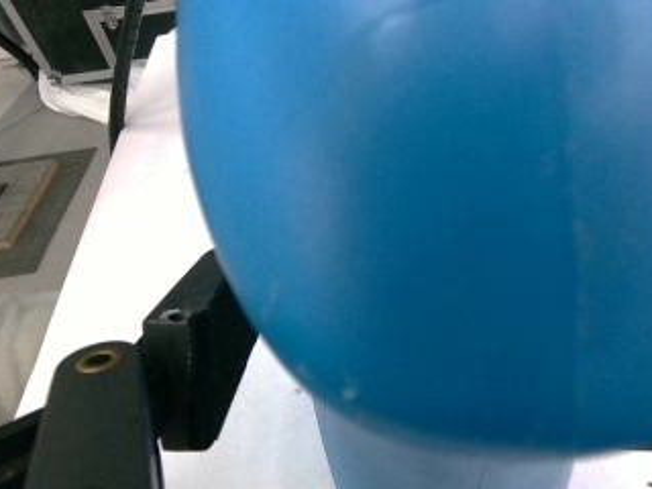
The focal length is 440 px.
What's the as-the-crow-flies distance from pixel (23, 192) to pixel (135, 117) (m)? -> 1.319 m
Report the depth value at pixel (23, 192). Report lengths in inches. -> 56.3 in
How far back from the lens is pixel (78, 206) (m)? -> 1.385 m
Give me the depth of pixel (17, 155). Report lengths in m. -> 1.655 m
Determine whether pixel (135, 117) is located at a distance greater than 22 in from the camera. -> No
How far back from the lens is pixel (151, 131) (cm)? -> 35.1 cm
